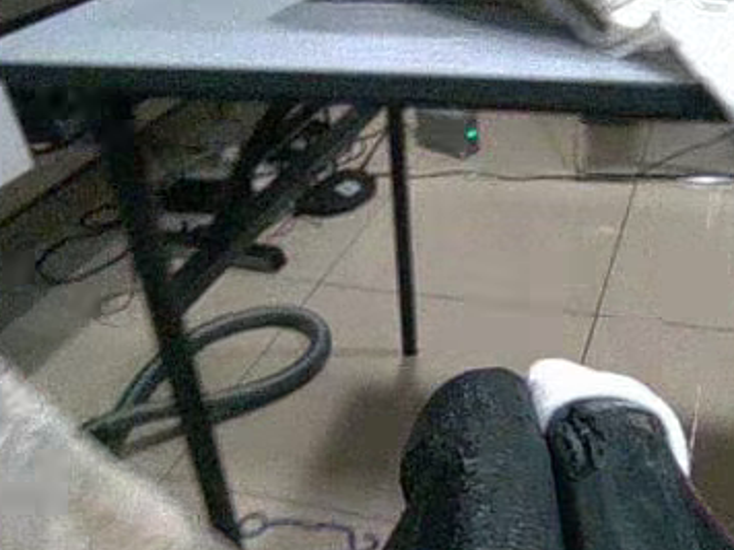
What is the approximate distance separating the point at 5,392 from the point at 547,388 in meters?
0.387

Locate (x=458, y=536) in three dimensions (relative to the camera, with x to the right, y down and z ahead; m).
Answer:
(0.007, 0.020, 0.063)

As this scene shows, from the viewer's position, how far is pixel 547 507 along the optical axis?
0.067m

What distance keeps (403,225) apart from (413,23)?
2.396 feet

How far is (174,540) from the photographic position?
524 mm

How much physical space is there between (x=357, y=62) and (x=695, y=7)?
206 mm

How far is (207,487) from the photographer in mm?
862

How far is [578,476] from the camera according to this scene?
7.0cm

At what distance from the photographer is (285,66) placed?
0.546 m

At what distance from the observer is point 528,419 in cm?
7.9

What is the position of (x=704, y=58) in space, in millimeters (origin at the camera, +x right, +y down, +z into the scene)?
(183, -118, 448)

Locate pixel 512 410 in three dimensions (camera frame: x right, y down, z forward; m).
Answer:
(0.014, 0.013, 0.080)

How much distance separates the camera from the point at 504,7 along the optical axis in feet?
1.936

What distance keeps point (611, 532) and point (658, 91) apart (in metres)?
0.438

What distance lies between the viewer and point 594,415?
7.8cm

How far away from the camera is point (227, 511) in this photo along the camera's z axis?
88.7cm
